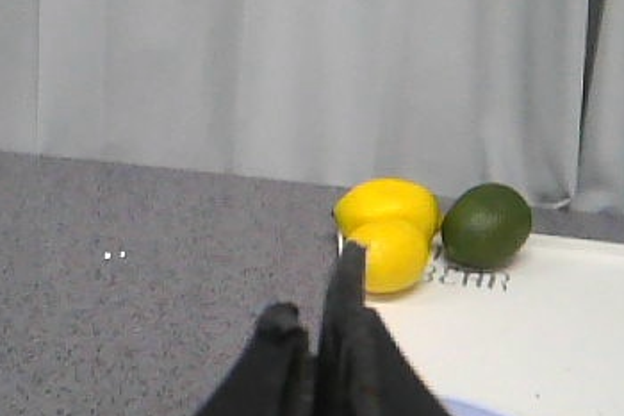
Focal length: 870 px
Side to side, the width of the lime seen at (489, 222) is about 78 mm.
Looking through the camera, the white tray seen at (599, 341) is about 655 mm away.
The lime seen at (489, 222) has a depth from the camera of 705 mm.
